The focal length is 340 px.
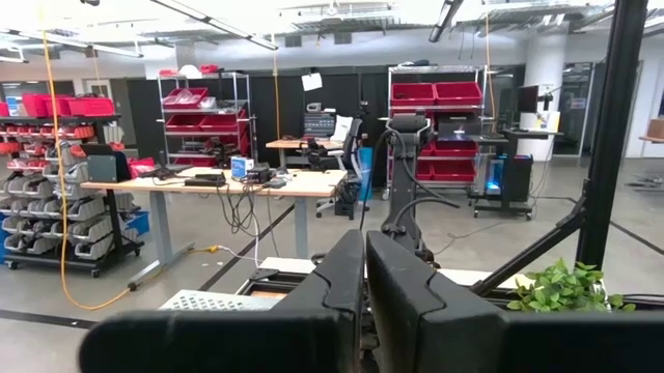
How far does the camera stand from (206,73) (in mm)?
4796

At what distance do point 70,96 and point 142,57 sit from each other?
328.7cm

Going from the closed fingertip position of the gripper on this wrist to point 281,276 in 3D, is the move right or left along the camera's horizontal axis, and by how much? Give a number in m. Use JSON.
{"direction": "left", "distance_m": 0.147}

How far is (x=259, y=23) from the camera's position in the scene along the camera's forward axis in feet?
16.231

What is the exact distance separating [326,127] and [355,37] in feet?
5.160

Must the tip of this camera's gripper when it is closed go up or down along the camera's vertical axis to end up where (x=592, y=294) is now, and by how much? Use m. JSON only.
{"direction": "down", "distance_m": 0.158}

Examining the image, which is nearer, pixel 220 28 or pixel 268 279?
pixel 268 279

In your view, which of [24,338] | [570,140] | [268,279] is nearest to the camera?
[268,279]

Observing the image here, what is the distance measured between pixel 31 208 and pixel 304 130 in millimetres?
3125

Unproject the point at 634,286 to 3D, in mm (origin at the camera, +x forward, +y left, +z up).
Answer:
(2418, -2178, -706)

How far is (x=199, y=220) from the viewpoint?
3.820m

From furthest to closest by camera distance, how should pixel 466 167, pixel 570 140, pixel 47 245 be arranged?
1. pixel 570 140
2. pixel 466 167
3. pixel 47 245

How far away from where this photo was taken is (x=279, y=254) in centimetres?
296.3

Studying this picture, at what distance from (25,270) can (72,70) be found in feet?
12.787

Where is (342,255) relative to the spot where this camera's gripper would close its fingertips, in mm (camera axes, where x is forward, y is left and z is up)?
(-25, 8, 2)

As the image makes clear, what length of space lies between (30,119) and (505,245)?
397.3 cm

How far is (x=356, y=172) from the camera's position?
3810mm

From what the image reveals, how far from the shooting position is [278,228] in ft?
11.487

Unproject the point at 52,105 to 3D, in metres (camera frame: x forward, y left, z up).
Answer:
(2.236, 1.901, 0.569)

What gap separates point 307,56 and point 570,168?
4.435 m

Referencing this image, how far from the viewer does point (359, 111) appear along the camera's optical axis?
15.219 feet

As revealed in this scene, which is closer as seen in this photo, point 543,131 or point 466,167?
point 543,131

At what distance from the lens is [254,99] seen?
493.2 cm

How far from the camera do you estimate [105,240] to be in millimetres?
2657

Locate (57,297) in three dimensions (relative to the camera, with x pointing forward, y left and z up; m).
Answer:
(2.331, 1.945, -0.761)

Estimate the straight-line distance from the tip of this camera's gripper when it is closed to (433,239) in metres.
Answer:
3.338

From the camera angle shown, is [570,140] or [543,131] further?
[570,140]
